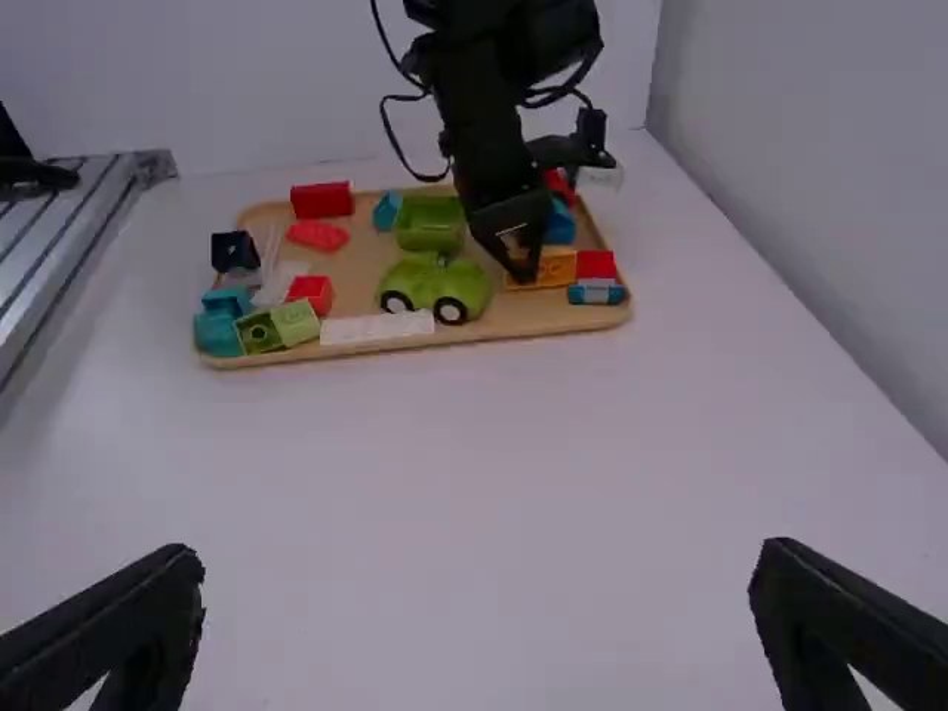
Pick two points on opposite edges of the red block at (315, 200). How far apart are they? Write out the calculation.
Real size ≈ 6.4 cm
Edge pixels: (292, 203), (351, 198)
Apparent size = √((351 - 292)² + (203 - 198)²) = 59 px
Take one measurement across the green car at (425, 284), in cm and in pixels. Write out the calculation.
Real size ≈ 9.4 cm
Edge pixels: (385, 276), (490, 298)
Apparent size = √((490 - 385)² + (298 - 276)²) = 107 px
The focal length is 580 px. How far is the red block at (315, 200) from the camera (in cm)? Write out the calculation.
Depth = focal length · real size / apparent size = 580 · 6.4 / 59 = 62.9 cm
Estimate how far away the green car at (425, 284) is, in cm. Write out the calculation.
Depth = focal length · real size / apparent size = 580 · 9.4 / 107 = 51.0 cm
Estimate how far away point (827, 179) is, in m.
0.498
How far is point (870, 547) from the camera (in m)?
0.343
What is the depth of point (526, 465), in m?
0.395
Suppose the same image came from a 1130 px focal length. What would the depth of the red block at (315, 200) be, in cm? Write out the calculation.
Depth = focal length · real size / apparent size = 1130 · 6.4 / 59 = 122.6 cm
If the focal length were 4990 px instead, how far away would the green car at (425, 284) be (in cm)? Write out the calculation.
Depth = focal length · real size / apparent size = 4990 · 9.4 / 107 = 438.4 cm
